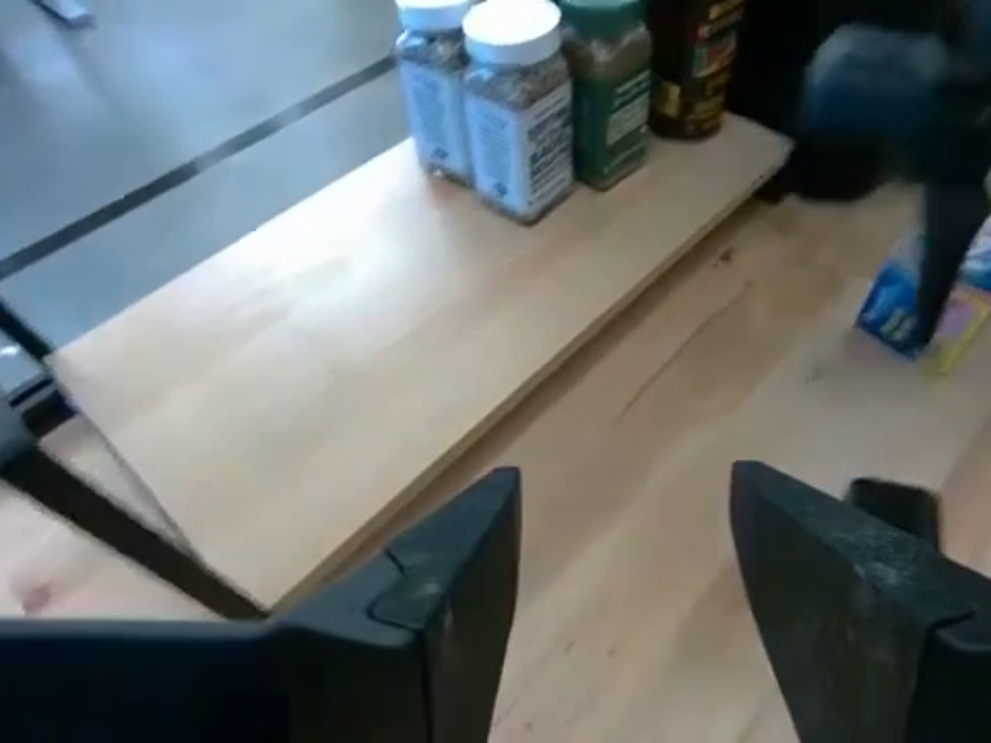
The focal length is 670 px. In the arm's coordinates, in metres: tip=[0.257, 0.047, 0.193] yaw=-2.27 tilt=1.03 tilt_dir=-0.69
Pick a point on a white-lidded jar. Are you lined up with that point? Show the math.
White-lidded jar: at (519, 81)
Spot straight below the gripper: below the image
Offset right in the image ≈ -0.030 m
Offset up in the image ≈ 0.252 m
Image right, in the arm's axes = (cos(yaw), sin(yaw)) = (cos(-2.27), sin(-2.27)) = (-0.644, -0.765)
Image up, in the arm's axes = (-sin(yaw), cos(yaw)) = (0.765, -0.644)
Move = offset right · image right + offset up · image up = -0.030 · (-0.644, -0.765) + 0.252 · (0.765, -0.644) = (0.212, -0.139) m
Target = tip + move = (0.257, 0.047) + (0.212, -0.139) = (0.469, -0.092) m
Length of the move = √(0.212² + (-0.139)²) = 0.254 m
Lined up (within 0.02 m)? 0.254 ≥ 0.02, so no
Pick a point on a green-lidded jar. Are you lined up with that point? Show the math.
Green-lidded jar: at (605, 31)
Spot straight below the gripper: below the image
Offset right in the image ≈ 0.012 m
Offset up in the image ≈ 0.284 m
Image right, in the arm's axes = (cos(yaw), sin(yaw)) = (cos(-2.27), sin(-2.27)) = (-0.644, -0.765)
Image up, in the arm's axes = (-sin(yaw), cos(yaw)) = (0.765, -0.644)
Move = offset right · image right + offset up · image up = 0.012 · (-0.644, -0.765) + 0.284 · (0.765, -0.644) = (0.210, -0.192) m
Target = tip + move = (0.257, 0.047) + (0.210, -0.192) = (0.467, -0.145) m
Length of the move = √(0.210² + (-0.192)²) = 0.285 m
Lined up (within 0.02 m)? 0.285 ≥ 0.02, so no
